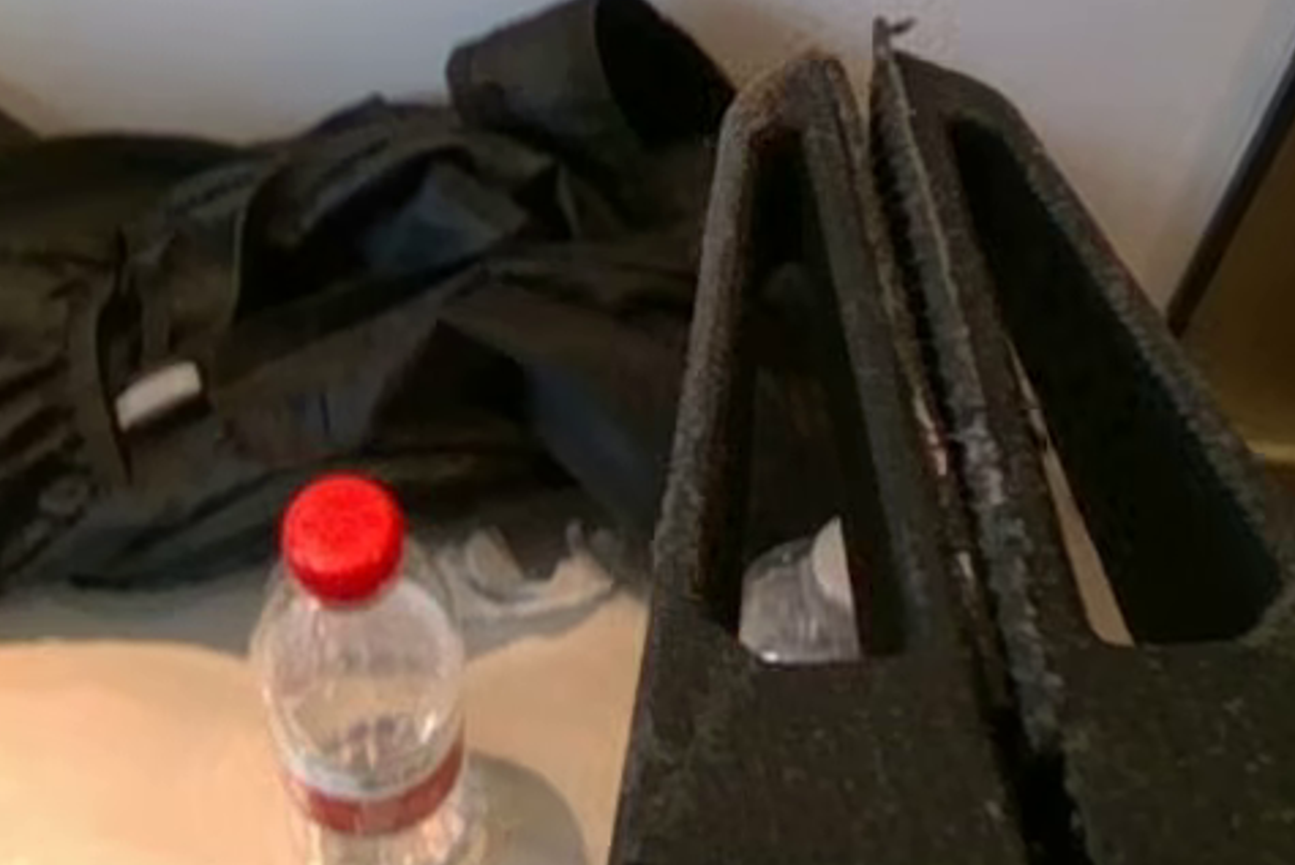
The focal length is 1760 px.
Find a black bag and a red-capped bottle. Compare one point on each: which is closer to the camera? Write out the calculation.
Black bag: pixel (107, 328), depth ≈ 72.1 cm
Red-capped bottle: pixel (361, 650), depth ≈ 51.9 cm
Depths: 51.9 < 72.1
Closer: red-capped bottle
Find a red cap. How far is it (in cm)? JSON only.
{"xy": [339, 519], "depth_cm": 49.8}
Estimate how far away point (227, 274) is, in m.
0.76
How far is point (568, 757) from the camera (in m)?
0.71
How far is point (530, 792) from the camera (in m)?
0.70
